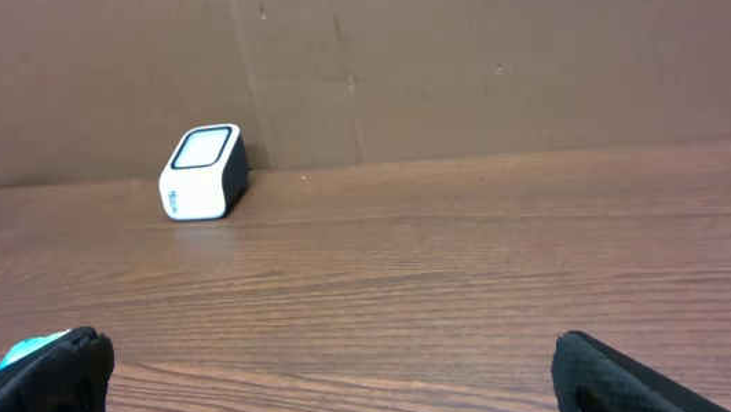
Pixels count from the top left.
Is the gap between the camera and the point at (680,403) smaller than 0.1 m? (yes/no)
yes
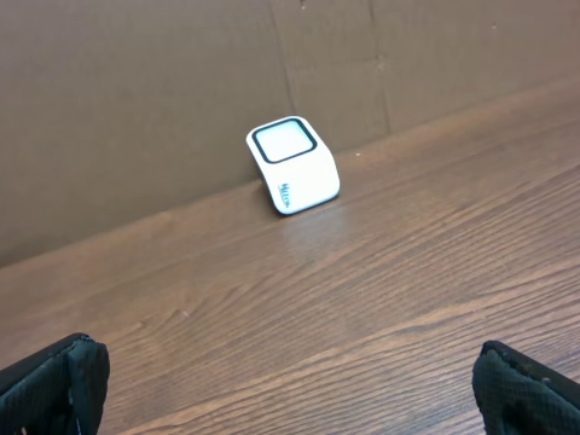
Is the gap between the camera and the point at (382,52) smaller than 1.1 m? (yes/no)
yes
